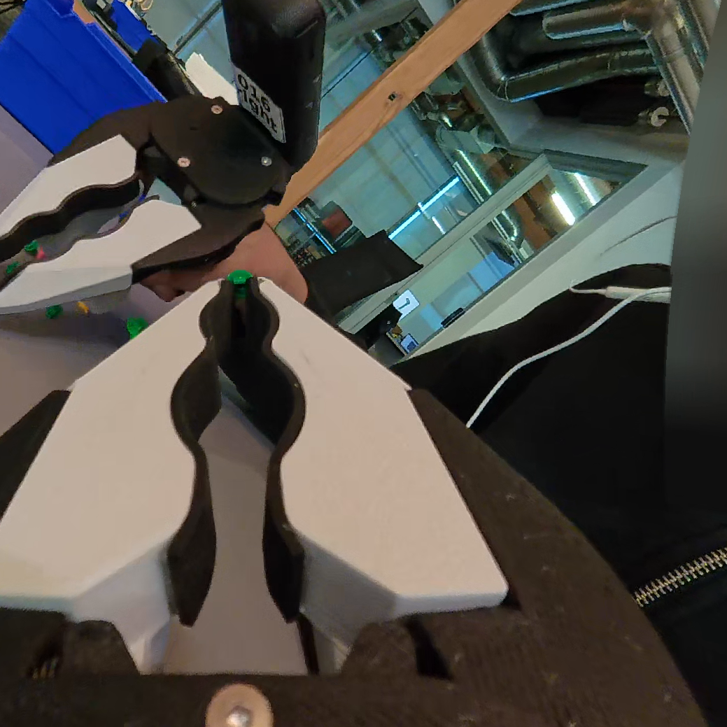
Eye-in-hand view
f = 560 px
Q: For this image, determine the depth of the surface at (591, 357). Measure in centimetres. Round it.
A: The surface at (591, 357) sits about 39 cm away.
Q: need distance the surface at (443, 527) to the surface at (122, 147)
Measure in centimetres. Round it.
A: About 25 cm apart.
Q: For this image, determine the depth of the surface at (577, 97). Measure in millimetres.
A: The camera is 4285 mm from the surface at (577, 97).
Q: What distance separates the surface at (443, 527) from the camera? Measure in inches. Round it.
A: Around 3 in.
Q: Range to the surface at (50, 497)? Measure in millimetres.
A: Depth: 69 mm.
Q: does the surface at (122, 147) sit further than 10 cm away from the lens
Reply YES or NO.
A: YES
